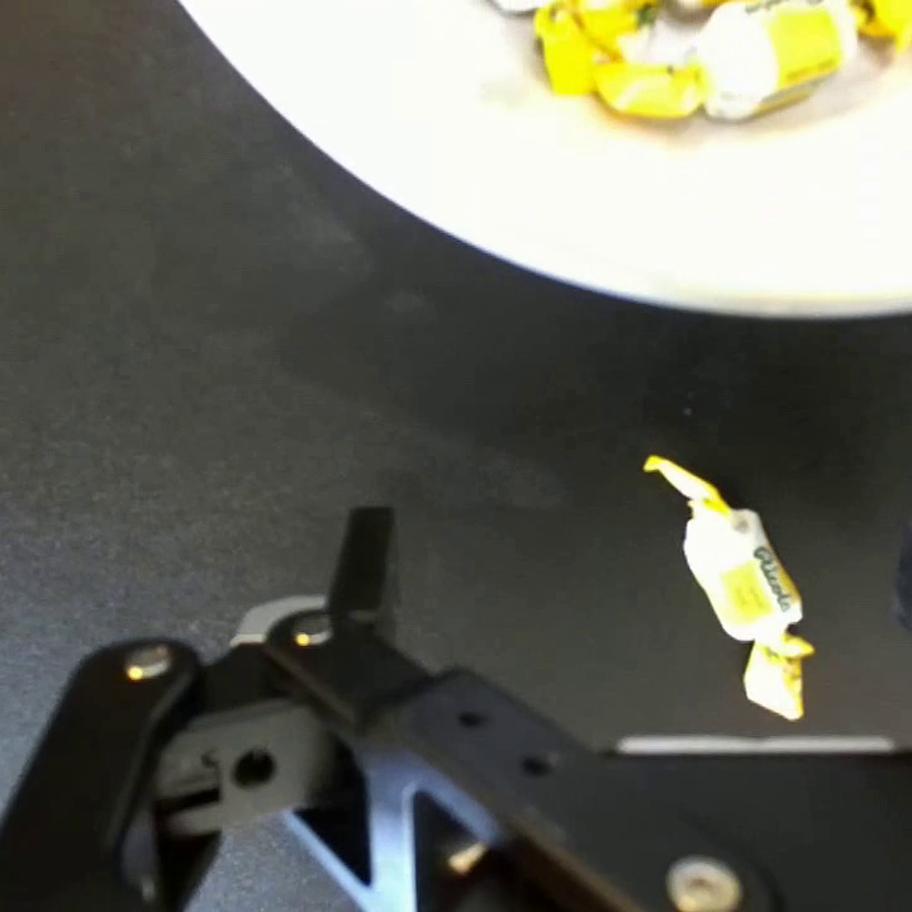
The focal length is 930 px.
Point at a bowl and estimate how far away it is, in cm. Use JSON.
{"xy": [741, 241], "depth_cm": 10.6}
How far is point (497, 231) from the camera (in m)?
0.099
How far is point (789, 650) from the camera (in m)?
0.179
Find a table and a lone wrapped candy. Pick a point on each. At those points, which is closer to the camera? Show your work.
Table: pixel (46, 445), depth ≈ 19.4 cm
Lone wrapped candy: pixel (745, 575), depth ≈ 17.0 cm
Depths: 17.0 < 19.4
Answer: lone wrapped candy
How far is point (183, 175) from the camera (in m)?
0.178
